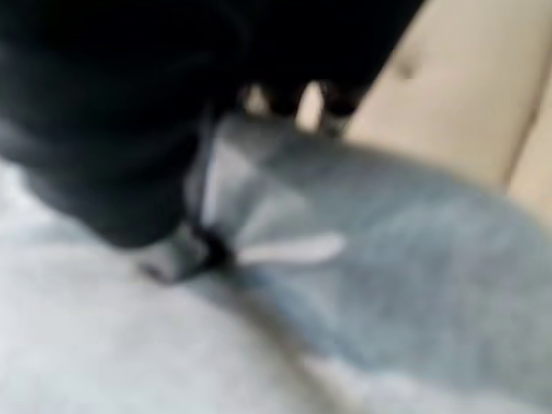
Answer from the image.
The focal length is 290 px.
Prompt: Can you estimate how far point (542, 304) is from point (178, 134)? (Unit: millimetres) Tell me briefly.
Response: Point (542, 304) lies at a distance from point (178, 134) of about 126 mm.

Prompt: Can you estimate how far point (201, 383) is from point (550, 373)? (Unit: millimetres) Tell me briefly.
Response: Point (201, 383) lies at a distance from point (550, 373) of about 107 mm.

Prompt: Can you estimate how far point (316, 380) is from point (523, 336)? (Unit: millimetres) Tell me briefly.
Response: Point (316, 380) lies at a distance from point (523, 336) of about 71 mm.

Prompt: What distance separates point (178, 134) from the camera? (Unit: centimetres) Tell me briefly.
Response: Looking through the camera, point (178, 134) is about 6.8 cm away.

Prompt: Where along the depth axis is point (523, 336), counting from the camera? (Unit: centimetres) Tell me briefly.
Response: The range from the camera to point (523, 336) is 9.6 cm.

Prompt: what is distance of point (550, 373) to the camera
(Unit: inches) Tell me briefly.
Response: The distance between the lens and point (550, 373) is 3.5 in.

